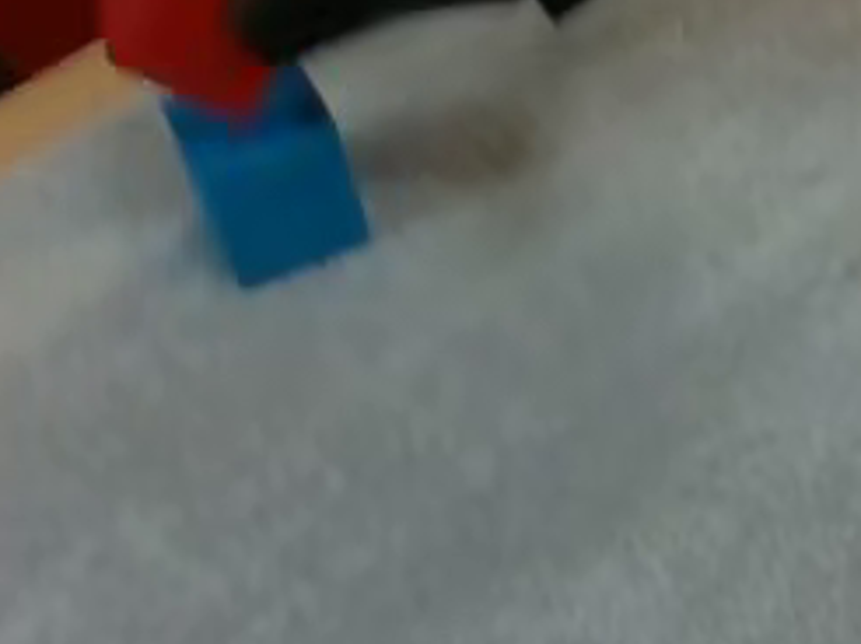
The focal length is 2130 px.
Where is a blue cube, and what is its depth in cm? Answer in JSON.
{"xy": [267, 169], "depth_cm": 55.7}
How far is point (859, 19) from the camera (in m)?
0.632
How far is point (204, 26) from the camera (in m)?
0.534
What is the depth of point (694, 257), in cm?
57.3
